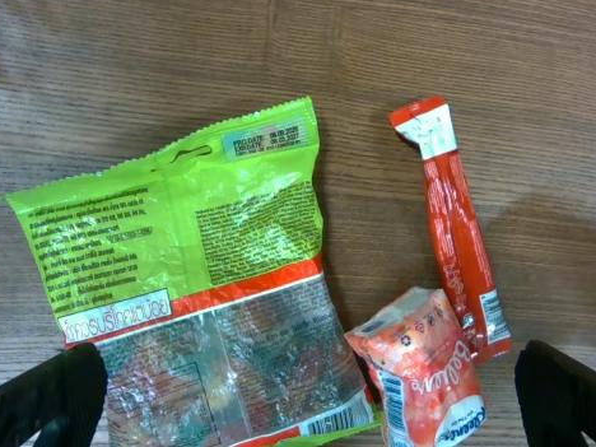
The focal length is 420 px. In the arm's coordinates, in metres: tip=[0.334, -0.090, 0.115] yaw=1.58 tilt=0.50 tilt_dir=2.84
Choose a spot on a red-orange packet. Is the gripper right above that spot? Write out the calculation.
Red-orange packet: at (420, 120)
Where the gripper would land: (276, 294)
Error right in the picture: about 0.077 m
Error up in the picture: about 0.088 m
Picture right, in the arm's axes = (cos(yaw), sin(yaw)) = (cos(1.58), sin(1.58)) = (-0.009, 1.000)
Picture up, in the arm's axes = (-sin(yaw), cos(yaw)) = (-1.000, -0.009)
Move = error right * picture right + error up * picture up = 0.077 * (-0.009, 1.000) + 0.088 * (-1.000, -0.009) = (-0.089, 0.076) m
Target = tip + move = (0.334, -0.090) + (-0.089, 0.076) = (0.245, -0.014) m
Length of the move = sqrt((-0.089)^2 + 0.076^2) = 0.117 m
Lined up (within 0.02 m)? 0.117 >= 0.02, so no
